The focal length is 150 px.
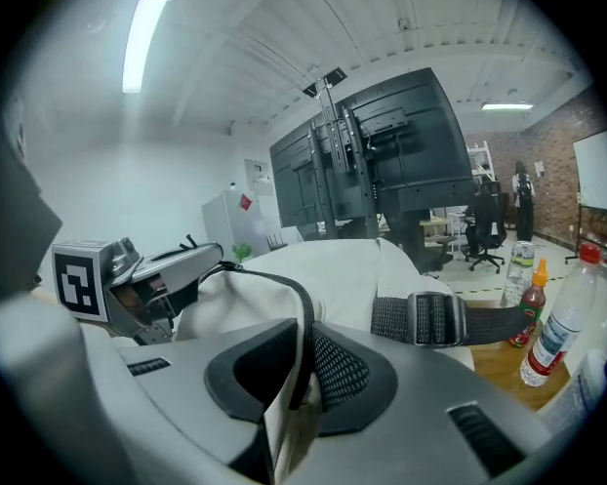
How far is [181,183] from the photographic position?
150.4 centimetres

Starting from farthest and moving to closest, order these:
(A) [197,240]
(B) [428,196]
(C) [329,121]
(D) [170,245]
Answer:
(A) [197,240]
(D) [170,245]
(C) [329,121]
(B) [428,196]

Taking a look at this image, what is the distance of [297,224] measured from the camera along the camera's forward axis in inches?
40.55

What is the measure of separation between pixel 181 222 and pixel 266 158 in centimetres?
172.5

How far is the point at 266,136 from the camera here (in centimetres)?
233.6

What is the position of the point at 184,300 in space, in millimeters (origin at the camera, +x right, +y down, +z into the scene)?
(-150, 72, 150)

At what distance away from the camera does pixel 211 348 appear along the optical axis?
0.198 feet

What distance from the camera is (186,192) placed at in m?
1.563

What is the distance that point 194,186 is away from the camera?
1.634m

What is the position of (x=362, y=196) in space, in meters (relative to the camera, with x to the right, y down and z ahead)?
(0.251, -0.196, 0.585)

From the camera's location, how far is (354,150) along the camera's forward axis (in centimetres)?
55.1

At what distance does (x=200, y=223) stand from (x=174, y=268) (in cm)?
198.7

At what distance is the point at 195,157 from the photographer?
162.4 cm

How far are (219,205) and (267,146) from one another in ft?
5.363

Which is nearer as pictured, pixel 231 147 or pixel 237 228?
pixel 237 228

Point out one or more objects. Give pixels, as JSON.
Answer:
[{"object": "zipper", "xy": [298, 287]}, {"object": "strap", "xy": [432, 320]}]

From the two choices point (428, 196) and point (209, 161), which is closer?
point (428, 196)

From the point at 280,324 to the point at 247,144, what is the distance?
2.745 meters
